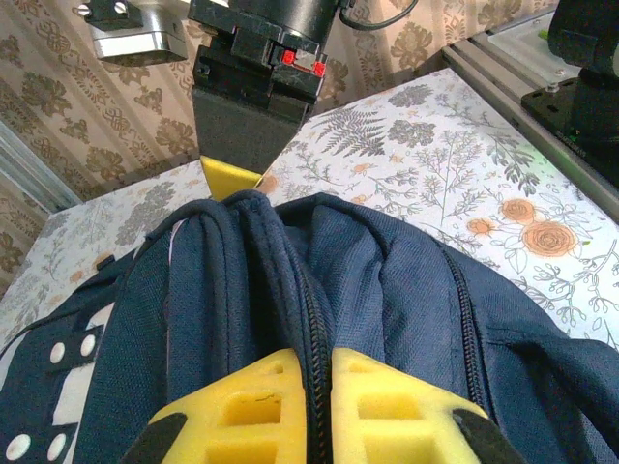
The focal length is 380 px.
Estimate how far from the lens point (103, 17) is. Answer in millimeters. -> approx. 184mm
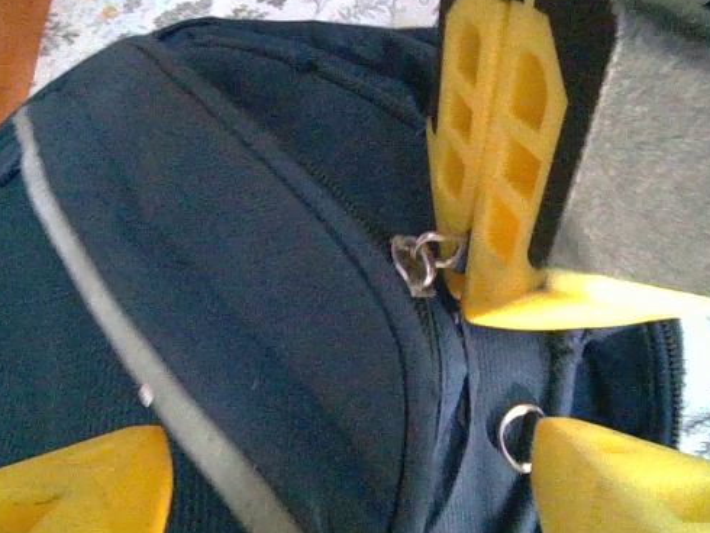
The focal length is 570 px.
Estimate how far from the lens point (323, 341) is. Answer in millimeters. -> approx. 108mm
